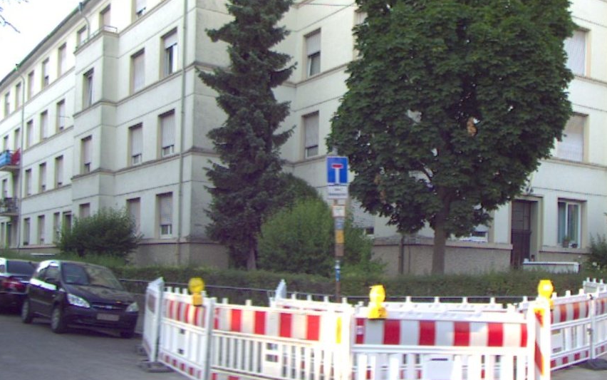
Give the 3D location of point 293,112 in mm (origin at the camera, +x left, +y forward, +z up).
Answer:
(424, 27780, 2886)

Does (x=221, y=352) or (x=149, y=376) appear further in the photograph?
(x=149, y=376)

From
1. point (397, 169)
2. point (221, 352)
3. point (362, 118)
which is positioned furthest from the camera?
point (397, 169)

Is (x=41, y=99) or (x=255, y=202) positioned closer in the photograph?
(x=255, y=202)

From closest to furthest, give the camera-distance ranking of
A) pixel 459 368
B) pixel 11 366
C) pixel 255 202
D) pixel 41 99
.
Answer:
pixel 459 368
pixel 11 366
pixel 255 202
pixel 41 99

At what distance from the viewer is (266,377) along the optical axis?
294 inches

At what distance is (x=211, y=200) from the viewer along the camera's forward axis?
20714mm

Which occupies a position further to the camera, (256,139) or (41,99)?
(41,99)

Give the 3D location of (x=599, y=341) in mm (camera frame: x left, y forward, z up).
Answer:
(-4782, 11290, -2359)

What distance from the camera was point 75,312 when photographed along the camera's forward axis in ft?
44.3

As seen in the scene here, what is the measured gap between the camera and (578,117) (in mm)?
26244

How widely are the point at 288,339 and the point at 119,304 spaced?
25.2 ft

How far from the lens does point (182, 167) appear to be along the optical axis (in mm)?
25474

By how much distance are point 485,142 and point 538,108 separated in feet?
4.14

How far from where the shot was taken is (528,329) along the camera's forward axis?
25.2 feet

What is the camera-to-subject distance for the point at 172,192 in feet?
85.6

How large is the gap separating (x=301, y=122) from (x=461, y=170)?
41.1 feet

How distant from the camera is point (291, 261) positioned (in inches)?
588

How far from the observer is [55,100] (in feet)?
132

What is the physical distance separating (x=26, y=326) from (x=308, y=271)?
19.3 ft

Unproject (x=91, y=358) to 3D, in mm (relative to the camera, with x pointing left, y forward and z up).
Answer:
(3182, 10264, -2418)

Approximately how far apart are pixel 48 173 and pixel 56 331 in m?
28.6

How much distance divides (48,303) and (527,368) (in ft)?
32.7
